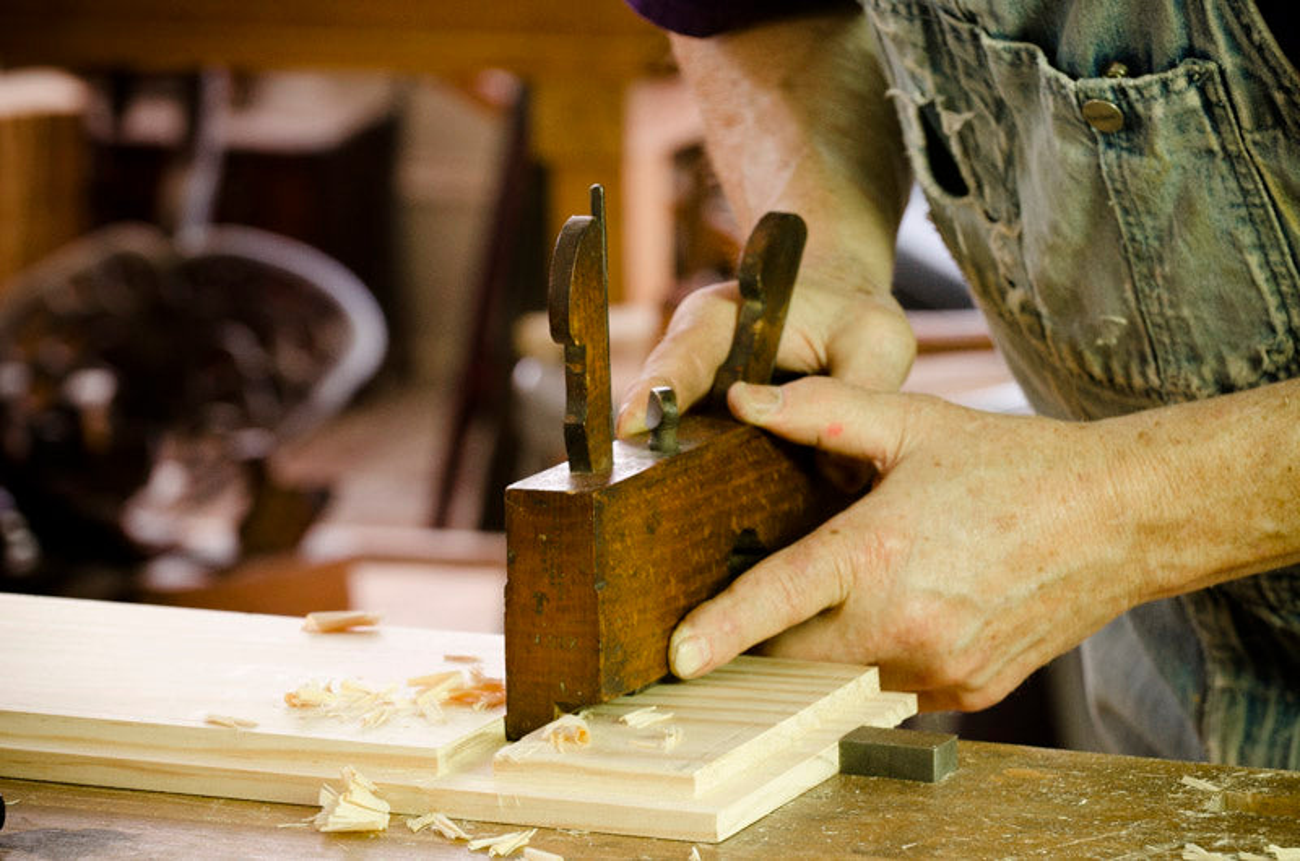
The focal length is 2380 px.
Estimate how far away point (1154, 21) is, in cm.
92.5
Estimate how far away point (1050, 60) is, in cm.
96.6
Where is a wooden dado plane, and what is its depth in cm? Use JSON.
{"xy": [642, 493], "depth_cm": 82.2}
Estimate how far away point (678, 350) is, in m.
0.96
